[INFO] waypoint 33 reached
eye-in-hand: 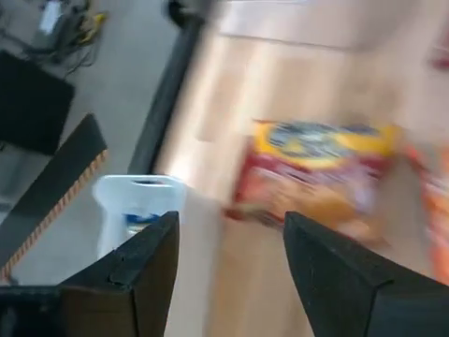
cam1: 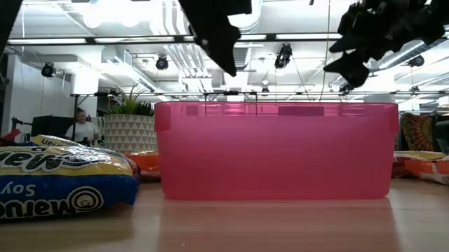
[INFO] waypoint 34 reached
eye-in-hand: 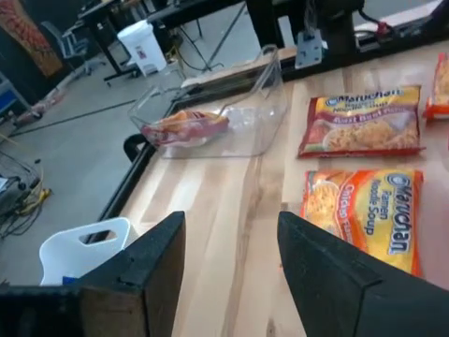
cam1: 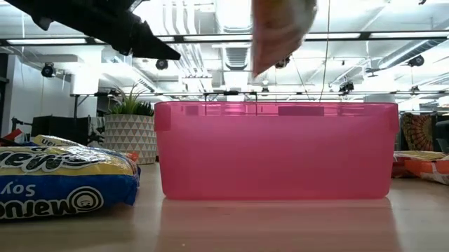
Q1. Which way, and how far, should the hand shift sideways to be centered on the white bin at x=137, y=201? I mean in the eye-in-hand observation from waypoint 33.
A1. 93 mm to the left

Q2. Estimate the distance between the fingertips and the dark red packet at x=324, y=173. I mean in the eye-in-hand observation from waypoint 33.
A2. 167 mm

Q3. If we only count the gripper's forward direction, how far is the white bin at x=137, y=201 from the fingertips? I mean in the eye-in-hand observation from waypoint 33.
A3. 241 mm

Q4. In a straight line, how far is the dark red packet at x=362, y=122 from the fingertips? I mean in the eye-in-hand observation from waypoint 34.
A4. 350 mm

